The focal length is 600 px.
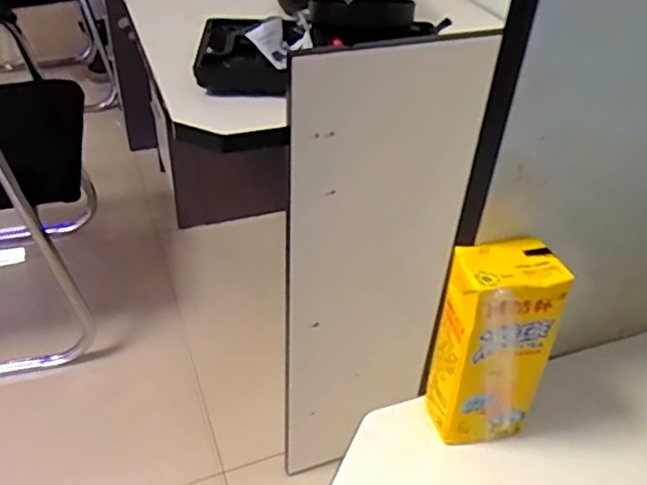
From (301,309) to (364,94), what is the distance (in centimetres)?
34.3

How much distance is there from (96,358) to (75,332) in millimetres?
80

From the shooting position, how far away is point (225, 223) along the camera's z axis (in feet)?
5.661

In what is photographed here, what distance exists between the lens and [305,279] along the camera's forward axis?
856mm

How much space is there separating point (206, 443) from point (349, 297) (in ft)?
1.568

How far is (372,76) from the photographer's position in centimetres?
69.1

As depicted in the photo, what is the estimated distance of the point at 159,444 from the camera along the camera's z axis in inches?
45.87

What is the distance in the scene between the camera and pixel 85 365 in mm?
1404

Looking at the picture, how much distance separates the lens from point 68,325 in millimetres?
1413

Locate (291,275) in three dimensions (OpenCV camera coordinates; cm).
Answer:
(-4.4, 4.6, 83.6)

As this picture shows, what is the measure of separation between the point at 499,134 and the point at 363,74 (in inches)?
16.33

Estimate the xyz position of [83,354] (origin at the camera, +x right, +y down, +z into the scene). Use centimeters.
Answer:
(-55.5, 25.9, 139.7)

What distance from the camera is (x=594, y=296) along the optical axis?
1.304 ft

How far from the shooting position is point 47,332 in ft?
4.680

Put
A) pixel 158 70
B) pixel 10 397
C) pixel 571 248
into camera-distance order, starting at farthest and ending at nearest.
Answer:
pixel 10 397 → pixel 158 70 → pixel 571 248

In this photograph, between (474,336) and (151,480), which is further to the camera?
(151,480)

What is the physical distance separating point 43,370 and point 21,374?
4.5 cm

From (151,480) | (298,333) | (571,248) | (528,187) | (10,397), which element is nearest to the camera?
(528,187)

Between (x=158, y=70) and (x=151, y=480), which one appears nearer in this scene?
(x=158, y=70)

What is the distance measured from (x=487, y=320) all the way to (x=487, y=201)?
0.062m

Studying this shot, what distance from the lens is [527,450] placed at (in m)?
0.386

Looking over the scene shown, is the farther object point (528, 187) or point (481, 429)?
point (481, 429)

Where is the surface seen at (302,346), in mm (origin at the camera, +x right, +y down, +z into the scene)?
(-33, 163, 948)
